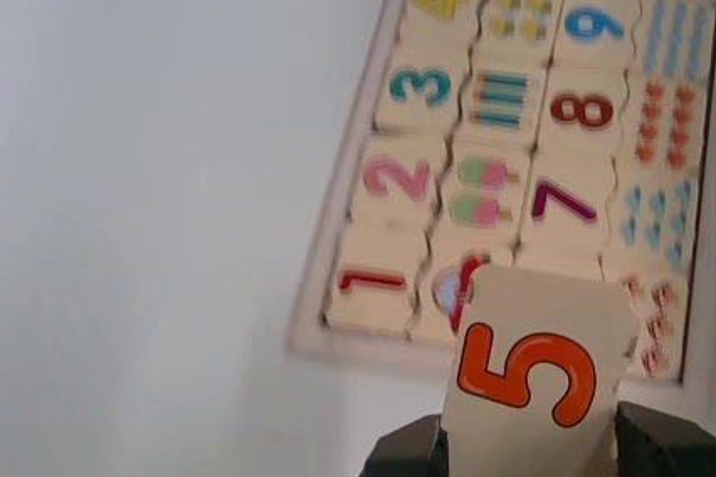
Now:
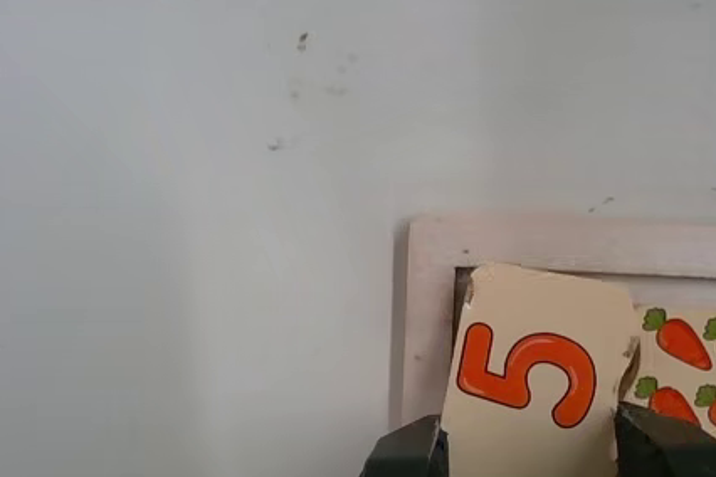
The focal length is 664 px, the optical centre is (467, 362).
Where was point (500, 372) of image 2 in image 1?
moved
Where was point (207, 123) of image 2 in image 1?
out of view
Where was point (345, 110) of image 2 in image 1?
out of view
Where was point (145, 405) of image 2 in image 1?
out of view
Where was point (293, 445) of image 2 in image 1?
out of view
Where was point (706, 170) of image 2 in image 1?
out of view
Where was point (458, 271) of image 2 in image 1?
out of view
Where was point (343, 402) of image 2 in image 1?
out of view
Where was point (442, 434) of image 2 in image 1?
on the gripper
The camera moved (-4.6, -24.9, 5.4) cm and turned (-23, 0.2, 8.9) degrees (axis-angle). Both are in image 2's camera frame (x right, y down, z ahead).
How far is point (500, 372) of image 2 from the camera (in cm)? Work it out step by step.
In image 1: it moved, so can't triangulate
Depth ≈ 9.9 cm
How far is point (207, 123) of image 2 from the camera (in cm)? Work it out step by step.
In image 1: out of view, so can't triangulate
Depth ≈ 11.1 cm
